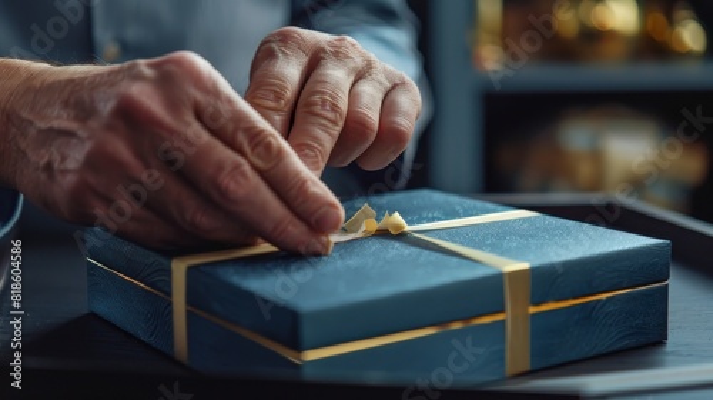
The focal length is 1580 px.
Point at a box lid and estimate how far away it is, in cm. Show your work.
Pixel: (399, 272)
Edge pixels: (96, 259), (669, 255)
Apparent size = sqrt((669 - 96)^2 + (259 - 255)^2) = 573 px
Real size ≈ 24.9 cm
Depth = focal length * real size / apparent size = 1580 * 24.9 / 573 = 68.7 cm
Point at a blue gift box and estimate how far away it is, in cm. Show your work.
Pixel: (394, 297)
Edge pixels: (90, 306), (663, 289)
Apparent size = sqrt((663 - 90)^2 + (306 - 289)^2) = 573 px
Real size ≈ 25.1 cm
Depth = focal length * real size / apparent size = 1580 * 25.1 / 573 = 69.2 cm
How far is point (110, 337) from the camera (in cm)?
73.7
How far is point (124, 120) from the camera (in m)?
0.685
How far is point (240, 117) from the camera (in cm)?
69.7
